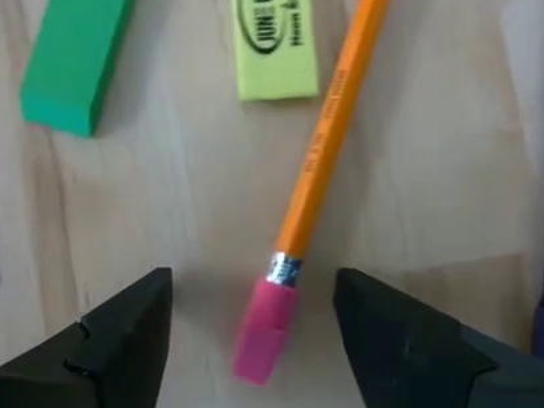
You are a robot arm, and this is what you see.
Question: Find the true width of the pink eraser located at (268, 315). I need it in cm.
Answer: 1.1 centimetres

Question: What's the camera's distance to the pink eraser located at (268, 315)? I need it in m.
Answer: About 0.103 metres.

